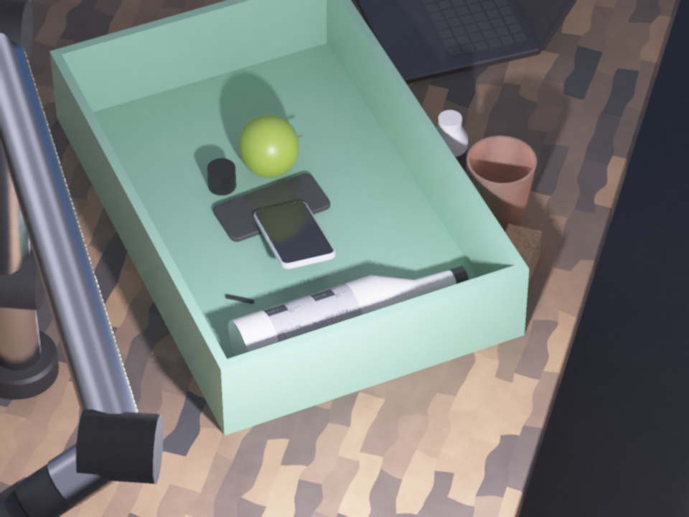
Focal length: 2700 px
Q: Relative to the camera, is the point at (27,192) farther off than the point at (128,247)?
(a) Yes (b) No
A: (b)
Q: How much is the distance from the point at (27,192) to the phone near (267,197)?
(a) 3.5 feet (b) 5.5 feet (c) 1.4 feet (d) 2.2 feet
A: (d)
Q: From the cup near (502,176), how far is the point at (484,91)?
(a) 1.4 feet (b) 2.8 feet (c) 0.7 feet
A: (c)
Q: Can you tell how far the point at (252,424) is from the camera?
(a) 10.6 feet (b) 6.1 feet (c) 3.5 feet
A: (a)
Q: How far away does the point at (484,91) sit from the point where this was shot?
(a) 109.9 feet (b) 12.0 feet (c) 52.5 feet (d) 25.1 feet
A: (b)
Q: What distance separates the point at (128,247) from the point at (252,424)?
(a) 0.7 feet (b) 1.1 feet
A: (b)
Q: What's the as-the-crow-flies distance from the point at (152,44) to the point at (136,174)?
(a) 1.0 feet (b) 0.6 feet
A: (b)
